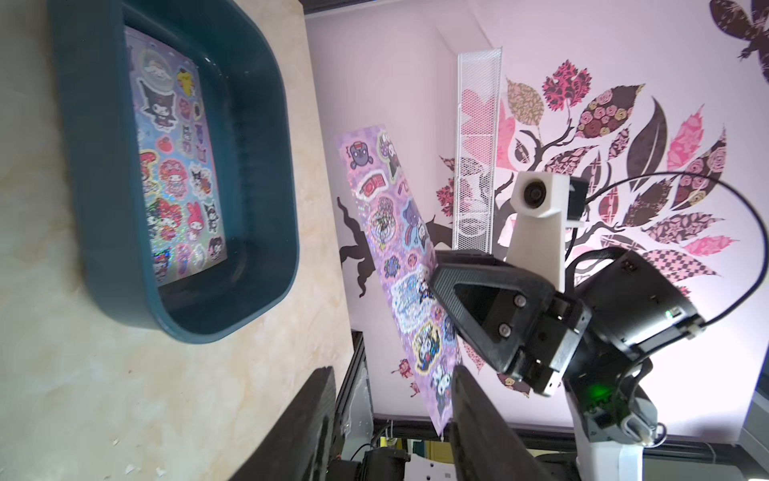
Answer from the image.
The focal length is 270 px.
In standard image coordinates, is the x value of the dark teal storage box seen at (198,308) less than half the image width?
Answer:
yes
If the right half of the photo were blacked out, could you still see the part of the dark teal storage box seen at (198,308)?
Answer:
yes
